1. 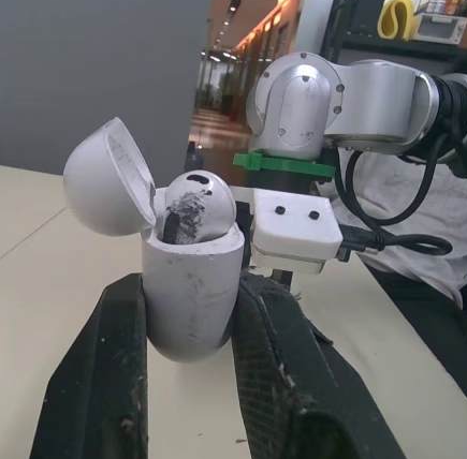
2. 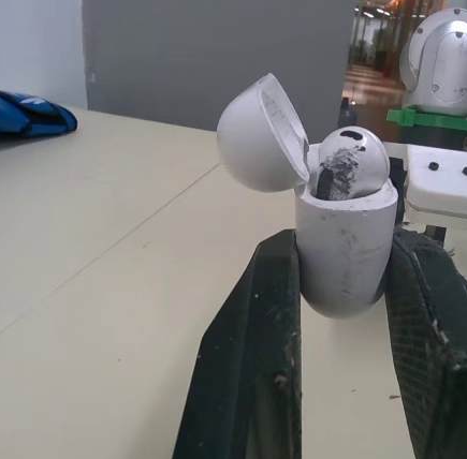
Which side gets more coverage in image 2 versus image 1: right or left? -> left
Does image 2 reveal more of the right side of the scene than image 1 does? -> no
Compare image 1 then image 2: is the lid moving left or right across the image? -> right
